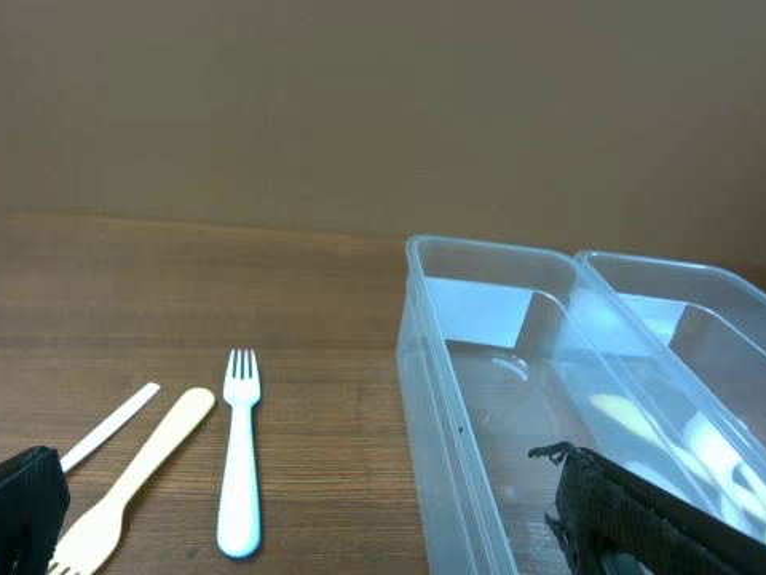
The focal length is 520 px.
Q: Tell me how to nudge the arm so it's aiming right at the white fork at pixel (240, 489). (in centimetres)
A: 4.1 centimetres to the left / 15.7 centimetres down
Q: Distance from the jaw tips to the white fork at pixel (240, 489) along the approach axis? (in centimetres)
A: 14.1 centimetres
